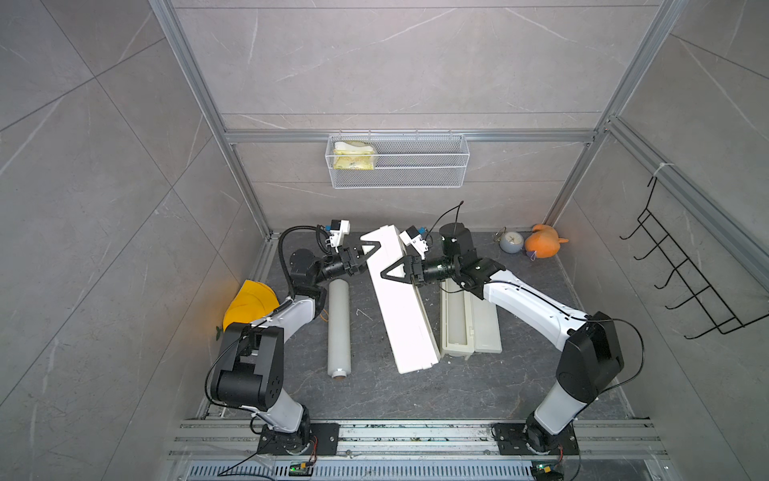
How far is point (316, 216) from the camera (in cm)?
120.4
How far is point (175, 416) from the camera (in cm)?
75.4
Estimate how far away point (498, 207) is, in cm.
117.4
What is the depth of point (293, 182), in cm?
109.3
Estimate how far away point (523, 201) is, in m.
1.155
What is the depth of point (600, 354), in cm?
48.7
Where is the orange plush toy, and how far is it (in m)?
(544, 241), 1.090 m
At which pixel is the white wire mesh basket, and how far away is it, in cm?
(369, 161), 87.8 cm
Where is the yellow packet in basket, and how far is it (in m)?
(359, 156), 0.883 m
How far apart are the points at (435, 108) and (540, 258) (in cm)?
67.7
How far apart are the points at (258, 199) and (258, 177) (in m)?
0.101
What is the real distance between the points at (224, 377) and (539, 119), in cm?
105.3
